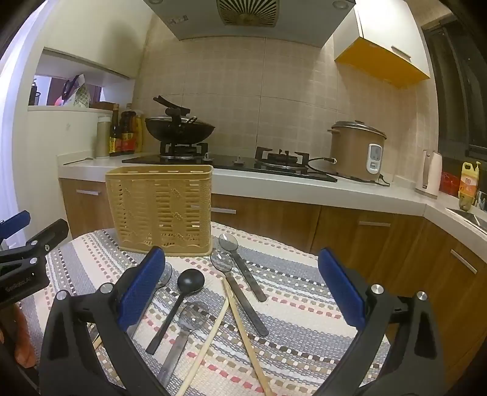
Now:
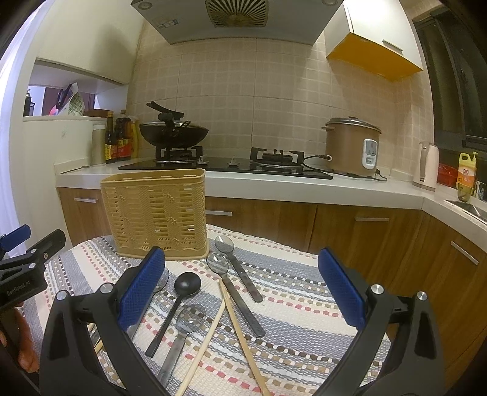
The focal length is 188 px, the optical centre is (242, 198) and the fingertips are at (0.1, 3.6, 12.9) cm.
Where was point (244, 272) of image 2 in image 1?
[248, 270]
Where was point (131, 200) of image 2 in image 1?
[136, 193]
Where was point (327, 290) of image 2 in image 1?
[329, 292]
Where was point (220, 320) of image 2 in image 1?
[223, 318]
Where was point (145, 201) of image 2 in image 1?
[150, 195]
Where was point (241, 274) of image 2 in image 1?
[245, 272]
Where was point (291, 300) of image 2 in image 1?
[295, 300]
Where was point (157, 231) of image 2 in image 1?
[161, 226]
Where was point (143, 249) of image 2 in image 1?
[146, 244]
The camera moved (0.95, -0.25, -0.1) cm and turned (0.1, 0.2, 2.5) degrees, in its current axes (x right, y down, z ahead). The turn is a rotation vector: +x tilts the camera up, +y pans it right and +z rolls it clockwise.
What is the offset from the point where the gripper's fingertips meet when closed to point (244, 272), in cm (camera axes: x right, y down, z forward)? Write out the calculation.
Match in image 1: (248, 270)
Lens distortion: small
With the camera's turn undone = (248, 270) rotated by (-0.1, -0.2, -2.5) degrees = (250, 270)
Shift in x = 250 − 244 = 6 px, too small to triangulate
Depth ≈ 27.6 cm
Right of the camera ≈ 0.3 cm
Down from the camera ≈ 11.5 cm
From the fingertips = (right, down, depth) − fingertips = (0.3, 11.5, 27.6) − (0.1, 3.6, 12.9) = (0.2, 7.9, 14.7) cm
Would the fingertips close on that exact spot? no
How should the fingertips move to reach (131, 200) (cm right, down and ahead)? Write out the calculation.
Match in image 1: (136, 193)
Lens distortion: too large to triangulate
Depth ≈ 26.2 cm
Right of the camera ≈ -17.8 cm
Down from the camera ≈ 0.3 cm
From the fingertips = (right, down, depth) − fingertips = (-17.8, 0.3, 26.2) − (0.1, 3.6, 12.9) = (-17.9, -3.3, 13.3) cm
Would the fingertips close on that exact spot? no
